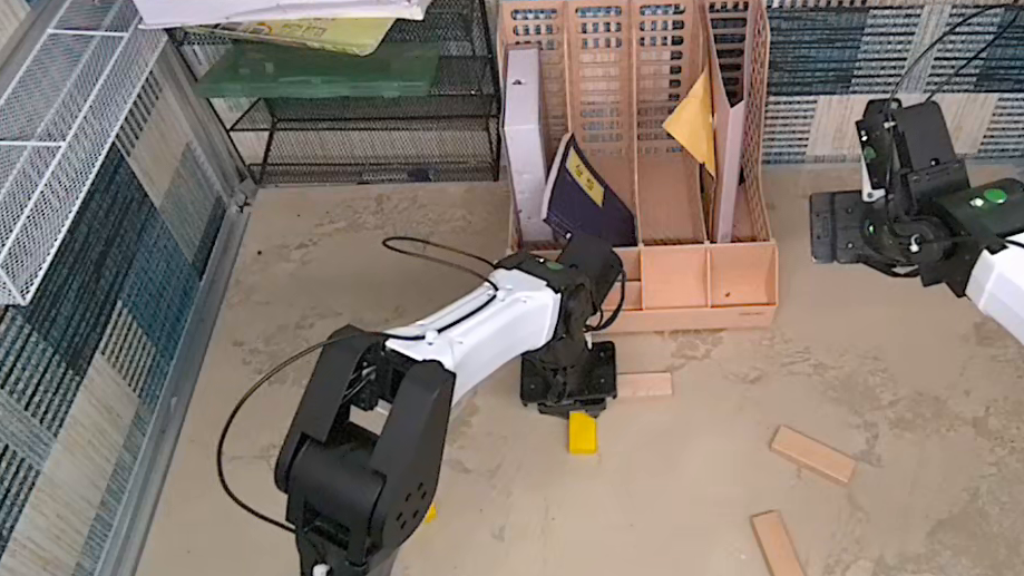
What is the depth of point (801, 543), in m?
0.887
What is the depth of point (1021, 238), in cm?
56.9
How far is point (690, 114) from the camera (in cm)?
92.3
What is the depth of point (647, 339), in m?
1.051
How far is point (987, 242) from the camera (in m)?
0.568
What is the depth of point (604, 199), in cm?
110.4
